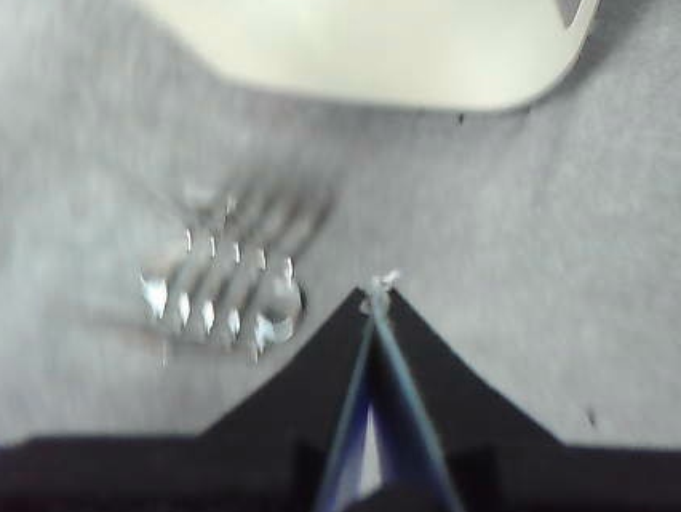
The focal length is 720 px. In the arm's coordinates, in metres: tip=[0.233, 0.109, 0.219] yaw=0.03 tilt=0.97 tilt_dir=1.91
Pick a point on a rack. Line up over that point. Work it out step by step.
Rack: pixel (226, 277)
Where the gripper would land: (587, 465)
Gap right in the image: about -0.188 m
Gap up in the image: about 0.107 m
Image right, in the arm's axes = (cos(yaw), sin(yaw)) = (cos(0.03), sin(0.03)) = (1.000, 0.030)
Image up, in the arm's axes = (-sin(yaw), cos(yaw)) = (-0.030, 1.000)
Move = gap right * image right + gap up * image up = -0.188 * (1.000, 0.030) + 0.107 * (-0.030, 1.000) = (-0.191, 0.101) m
Goal = tip + move = (0.233, 0.109) + (-0.191, 0.101) = (0.042, 0.210) m
Distance to move = sqrt((-0.191)^2 + 0.101^2) = 0.216 m
Already lined up (within 0.02 m)? 0.216 >= 0.02, so no
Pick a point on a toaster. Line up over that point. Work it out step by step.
Toaster: pixel (392, 5)
Where the gripper would land: (587, 465)
Gap right in the image: about -0.037 m
Gap up in the image: about 0.162 m
Image right, in the arm's axes = (cos(yaw), sin(yaw)) = (cos(0.03), sin(0.03)) = (1.000, 0.030)
Image up, in the arm's axes = (-sin(yaw), cos(yaw)) = (-0.030, 1.000)
Move = gap right * image right + gap up * image up = -0.037 * (1.000, 0.030) + 0.162 * (-0.030, 1.000) = (-0.042, 0.161) m
Goal = tip + move = (0.233, 0.109) + (-0.042, 0.161) = (0.191, 0.270) m
Distance to move = sqrt((-0.042)^2 + 0.161^2) = 0.166 m
Already lined up (within 0.02 m)? 0.166 >= 0.02, so no
